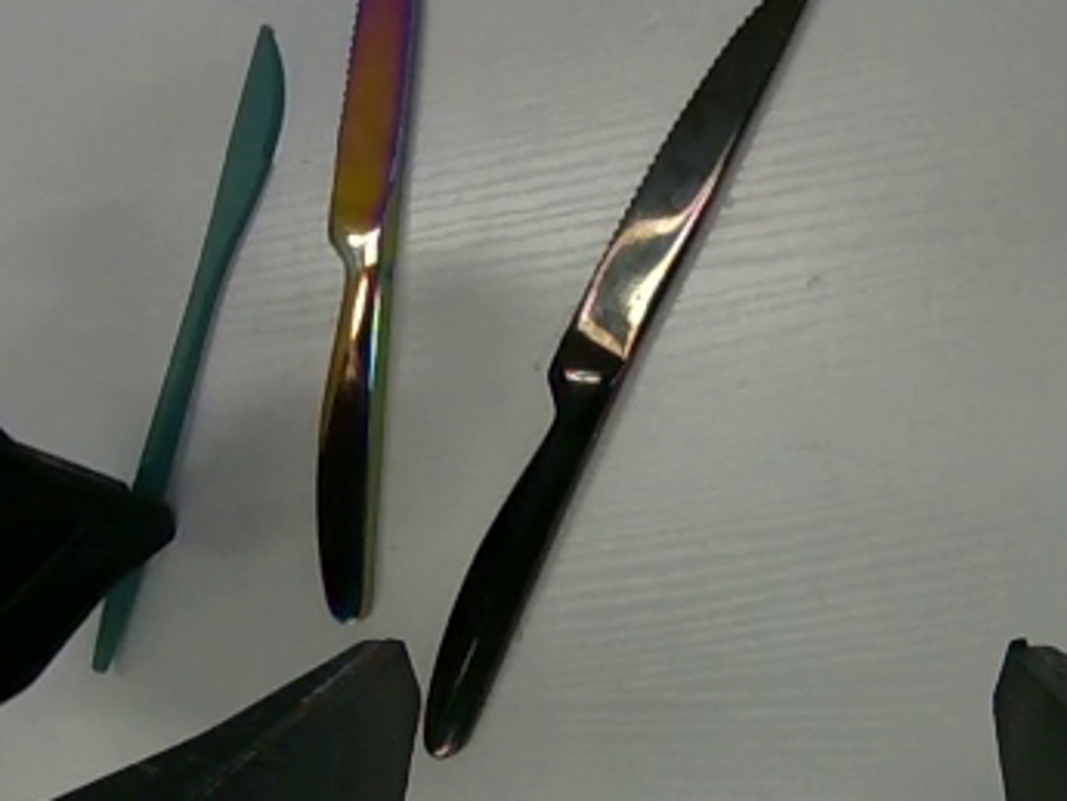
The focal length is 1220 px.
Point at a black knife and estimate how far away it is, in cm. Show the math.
Pixel: (691, 165)
Endpoints: (426, 733), (762, 3)
Size in the image = sqrt((762 - 426)^2 + (733 - 3)^2) = 804 px
True size: about 20.0 cm
Distance = focal length * true size / size in the image = 1220 * 20.0 / 804 = 30.3 cm
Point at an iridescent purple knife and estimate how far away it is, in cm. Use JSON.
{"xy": [369, 196], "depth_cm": 32.1}
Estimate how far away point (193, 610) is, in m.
0.343
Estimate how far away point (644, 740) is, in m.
0.301
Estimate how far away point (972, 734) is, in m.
0.276
